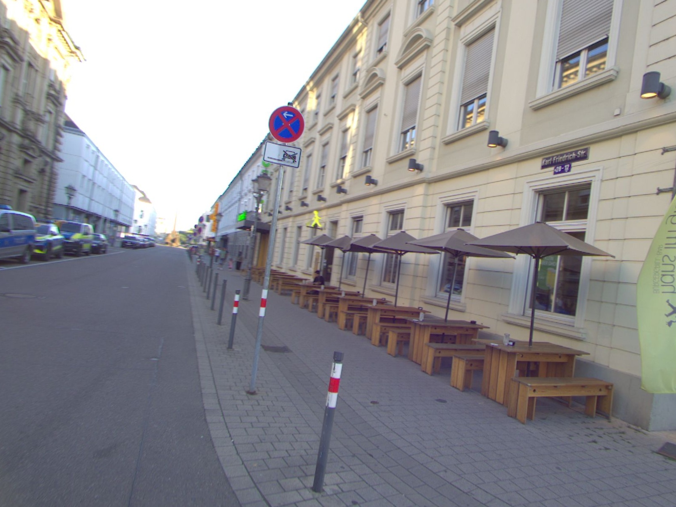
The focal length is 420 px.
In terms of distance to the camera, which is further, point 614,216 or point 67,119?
point 67,119

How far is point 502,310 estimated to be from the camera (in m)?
7.78

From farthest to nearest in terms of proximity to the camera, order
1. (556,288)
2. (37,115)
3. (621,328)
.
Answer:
(37,115)
(556,288)
(621,328)

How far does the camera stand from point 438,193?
10.4m

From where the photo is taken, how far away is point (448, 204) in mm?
10091

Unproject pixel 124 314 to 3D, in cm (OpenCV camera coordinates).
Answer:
(-426, 118, 856)

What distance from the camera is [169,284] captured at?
16614 mm

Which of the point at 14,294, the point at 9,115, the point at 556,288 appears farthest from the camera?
the point at 9,115

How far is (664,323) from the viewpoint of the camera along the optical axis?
4205mm

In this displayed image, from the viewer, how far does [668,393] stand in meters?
4.13

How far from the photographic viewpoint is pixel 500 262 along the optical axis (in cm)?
803

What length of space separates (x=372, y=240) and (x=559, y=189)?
5070 millimetres

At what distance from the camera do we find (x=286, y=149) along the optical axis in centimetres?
474

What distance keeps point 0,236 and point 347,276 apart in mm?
11411

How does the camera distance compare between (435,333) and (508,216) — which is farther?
(508,216)

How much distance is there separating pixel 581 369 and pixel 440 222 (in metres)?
5.02

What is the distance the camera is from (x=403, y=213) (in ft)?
40.2

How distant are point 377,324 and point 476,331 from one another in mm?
2084

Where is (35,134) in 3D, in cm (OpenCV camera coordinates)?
(-2370, -894, 3456)

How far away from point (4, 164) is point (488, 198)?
110ft

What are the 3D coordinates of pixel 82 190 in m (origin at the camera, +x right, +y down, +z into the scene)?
(-29.80, -7.03, 50.95)

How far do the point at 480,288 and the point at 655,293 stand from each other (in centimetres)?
423

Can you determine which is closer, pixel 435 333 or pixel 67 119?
pixel 435 333
